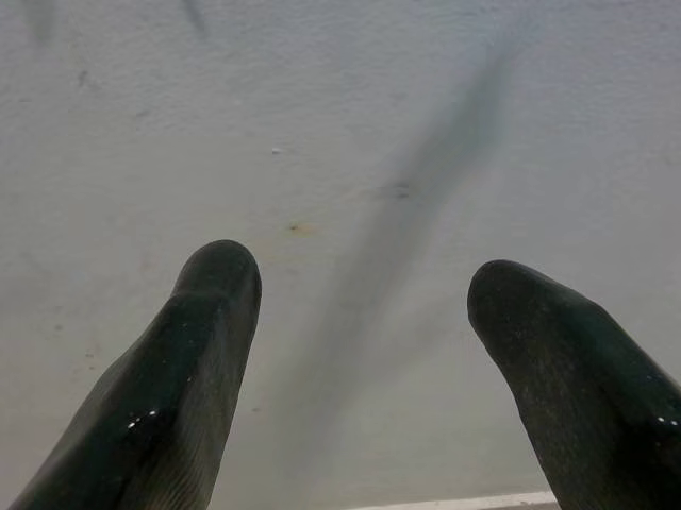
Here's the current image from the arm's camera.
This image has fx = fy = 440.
pixel (370, 258)-pixel (218, 329) closer to camera	Pixel (218, 329).
pixel (593, 61) camera depth	24.2 cm.
camera range to pixel (239, 291)	8.5 cm.
proximity winner pixel (396, 288) vs pixel (493, 78)	Pixel (493, 78).
